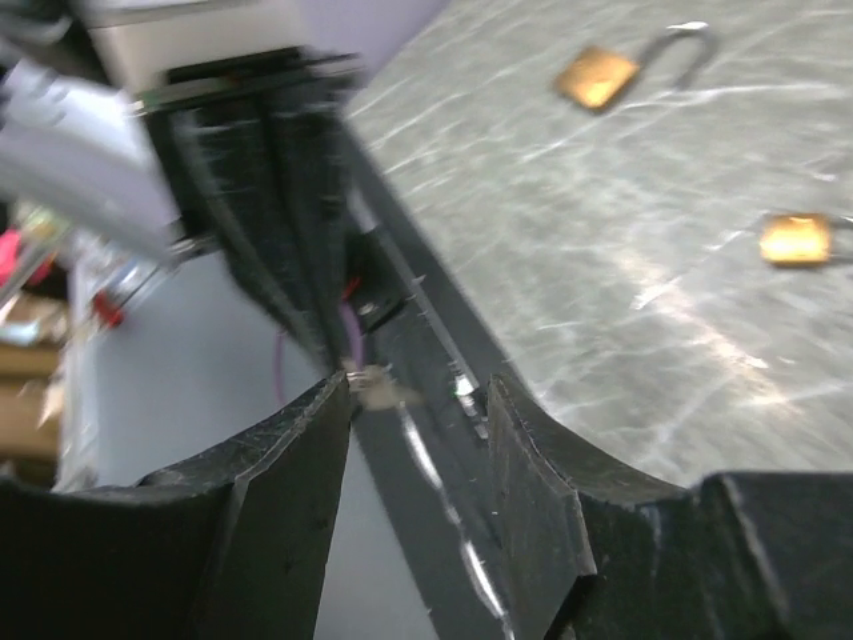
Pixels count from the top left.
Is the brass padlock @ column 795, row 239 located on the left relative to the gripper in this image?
no
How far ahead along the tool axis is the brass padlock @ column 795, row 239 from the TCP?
That'd be 18.5 cm.
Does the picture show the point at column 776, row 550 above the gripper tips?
No.
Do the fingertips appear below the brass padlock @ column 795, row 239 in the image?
Yes.
